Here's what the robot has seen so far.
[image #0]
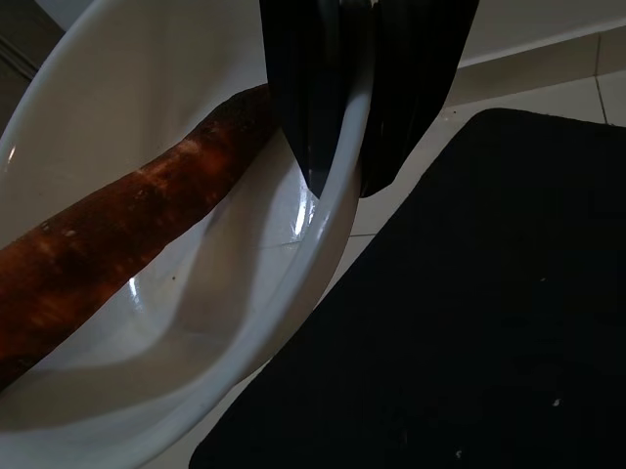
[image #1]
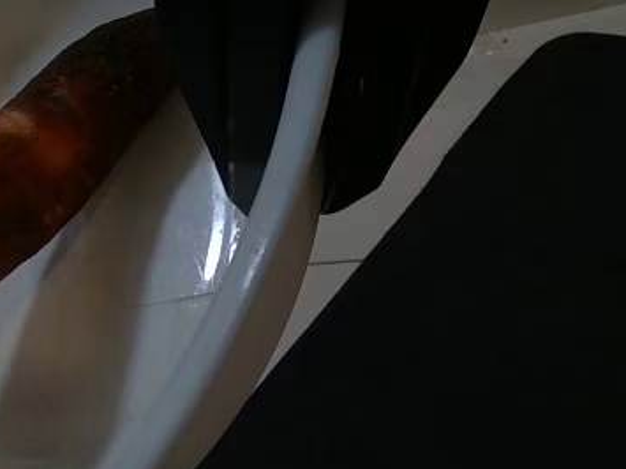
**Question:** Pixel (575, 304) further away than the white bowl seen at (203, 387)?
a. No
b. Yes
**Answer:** b.

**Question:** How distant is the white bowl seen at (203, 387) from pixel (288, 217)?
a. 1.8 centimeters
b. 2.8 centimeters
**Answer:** a.

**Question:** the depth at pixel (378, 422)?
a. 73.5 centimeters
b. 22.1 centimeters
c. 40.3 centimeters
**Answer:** c.

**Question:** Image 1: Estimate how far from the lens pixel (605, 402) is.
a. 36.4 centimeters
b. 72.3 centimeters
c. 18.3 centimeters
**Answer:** a.

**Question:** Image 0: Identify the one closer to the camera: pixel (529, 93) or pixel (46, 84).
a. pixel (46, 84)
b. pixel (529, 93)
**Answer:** a.

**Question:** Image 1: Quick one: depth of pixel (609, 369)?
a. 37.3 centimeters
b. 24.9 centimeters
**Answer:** a.

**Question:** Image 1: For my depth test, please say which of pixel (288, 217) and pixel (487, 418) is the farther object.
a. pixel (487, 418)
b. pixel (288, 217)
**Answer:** a.

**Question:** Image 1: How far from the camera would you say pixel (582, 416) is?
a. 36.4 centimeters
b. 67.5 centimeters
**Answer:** a.

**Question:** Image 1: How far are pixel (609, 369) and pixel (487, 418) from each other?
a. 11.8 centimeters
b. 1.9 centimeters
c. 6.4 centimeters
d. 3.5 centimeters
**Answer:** c.

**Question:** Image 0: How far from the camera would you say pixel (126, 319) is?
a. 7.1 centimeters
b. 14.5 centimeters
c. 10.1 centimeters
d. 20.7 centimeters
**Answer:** b.

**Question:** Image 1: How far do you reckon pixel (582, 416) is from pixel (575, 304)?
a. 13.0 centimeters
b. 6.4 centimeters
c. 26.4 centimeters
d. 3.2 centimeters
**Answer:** b.

